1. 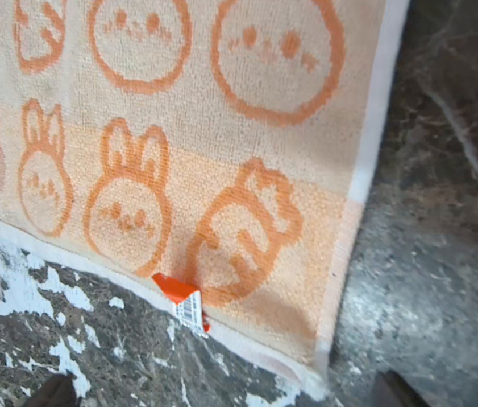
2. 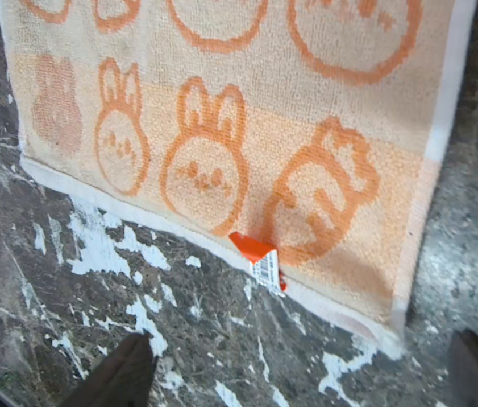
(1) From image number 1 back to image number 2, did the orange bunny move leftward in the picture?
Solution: No
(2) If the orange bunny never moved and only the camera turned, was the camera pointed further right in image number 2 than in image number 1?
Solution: No
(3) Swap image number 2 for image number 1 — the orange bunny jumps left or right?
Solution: Left
